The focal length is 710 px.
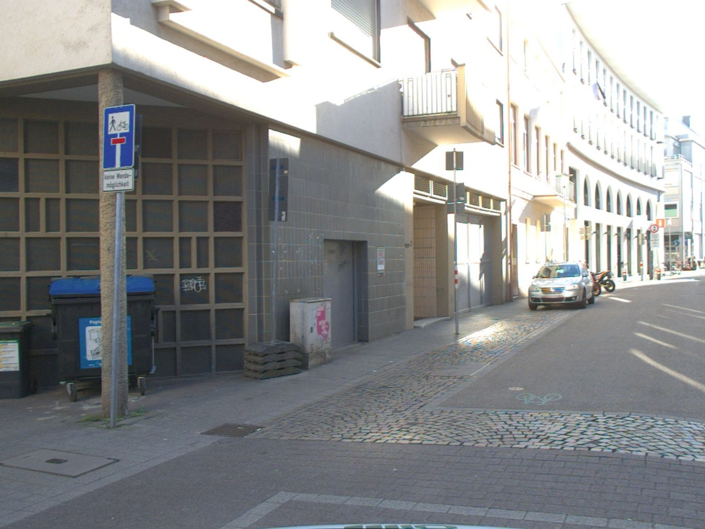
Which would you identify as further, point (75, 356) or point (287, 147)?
point (287, 147)

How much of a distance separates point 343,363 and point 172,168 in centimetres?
388

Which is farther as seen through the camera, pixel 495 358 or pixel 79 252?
pixel 495 358

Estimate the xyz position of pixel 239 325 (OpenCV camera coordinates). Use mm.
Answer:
(-1682, 857, 10602)

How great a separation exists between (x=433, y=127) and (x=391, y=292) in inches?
141

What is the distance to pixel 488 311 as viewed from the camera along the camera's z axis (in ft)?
70.3

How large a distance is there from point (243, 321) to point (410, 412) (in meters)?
3.95

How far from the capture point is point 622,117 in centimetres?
5897

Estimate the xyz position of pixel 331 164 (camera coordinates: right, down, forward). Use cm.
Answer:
(-37, -169, 1257)

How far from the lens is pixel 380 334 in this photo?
48.2ft

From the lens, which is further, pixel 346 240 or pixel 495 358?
pixel 346 240

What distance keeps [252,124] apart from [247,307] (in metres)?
2.59

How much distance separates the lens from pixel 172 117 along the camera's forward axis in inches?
403

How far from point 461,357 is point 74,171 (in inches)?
259

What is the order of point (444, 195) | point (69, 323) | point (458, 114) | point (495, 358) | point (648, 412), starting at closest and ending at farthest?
point (648, 412) → point (69, 323) → point (495, 358) → point (458, 114) → point (444, 195)

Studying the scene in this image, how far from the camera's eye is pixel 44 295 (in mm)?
9671

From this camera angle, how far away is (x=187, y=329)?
34.0ft

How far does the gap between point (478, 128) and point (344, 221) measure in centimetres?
475

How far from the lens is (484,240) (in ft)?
80.5

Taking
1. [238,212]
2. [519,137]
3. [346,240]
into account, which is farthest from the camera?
[519,137]

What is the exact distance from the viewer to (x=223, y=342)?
1045cm

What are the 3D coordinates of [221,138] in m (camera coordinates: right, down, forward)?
(-1.93, -1.77, 10.51)

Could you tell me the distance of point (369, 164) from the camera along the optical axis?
46.3 ft
